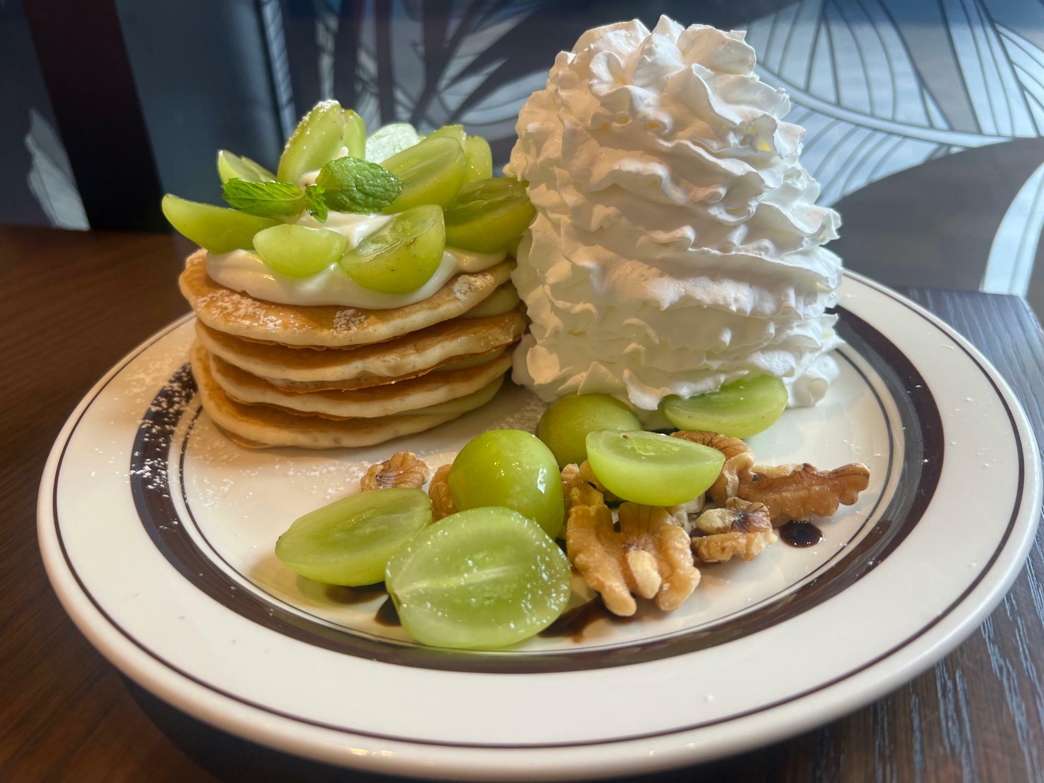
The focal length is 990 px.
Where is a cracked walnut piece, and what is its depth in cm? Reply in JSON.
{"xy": [629, 553], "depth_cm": 21.7}
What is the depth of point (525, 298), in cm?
28.3
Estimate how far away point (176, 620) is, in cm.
20.1
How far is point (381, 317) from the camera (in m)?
0.27
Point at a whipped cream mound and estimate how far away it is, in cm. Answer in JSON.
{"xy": [670, 223], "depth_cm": 24.9}
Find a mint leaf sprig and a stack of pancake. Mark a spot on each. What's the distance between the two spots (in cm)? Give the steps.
Mint leaf sprig: at (319, 195), depth: about 26.9 cm
Stack of pancake: at (350, 360), depth: about 26.6 cm
Difference across the image: about 4.6 cm
Depth difference = 26.9 - 26.6 = 0.3 cm
Total distance = sqrt(difference across the image^2 + depth difference^2) = sqrt(4.6^2 + 0.3^2) = 4.6 cm
